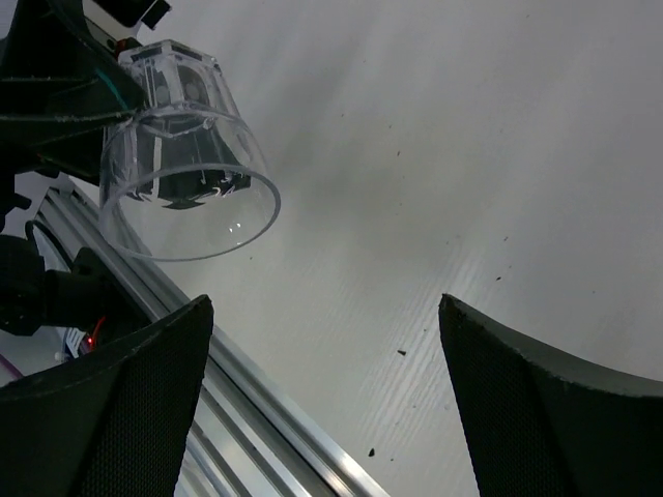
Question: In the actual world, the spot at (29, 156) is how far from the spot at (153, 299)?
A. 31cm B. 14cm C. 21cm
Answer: C

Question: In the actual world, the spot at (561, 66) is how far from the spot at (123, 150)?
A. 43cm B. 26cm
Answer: B

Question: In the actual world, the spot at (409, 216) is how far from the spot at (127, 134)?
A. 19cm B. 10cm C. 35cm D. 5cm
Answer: A

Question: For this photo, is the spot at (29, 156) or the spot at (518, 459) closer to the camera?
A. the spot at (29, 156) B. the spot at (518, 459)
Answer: B

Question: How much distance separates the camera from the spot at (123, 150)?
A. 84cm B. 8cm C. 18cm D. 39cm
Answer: C

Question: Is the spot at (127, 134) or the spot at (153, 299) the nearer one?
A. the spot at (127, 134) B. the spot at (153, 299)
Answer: A

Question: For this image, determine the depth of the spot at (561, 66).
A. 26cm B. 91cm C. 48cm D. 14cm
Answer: A

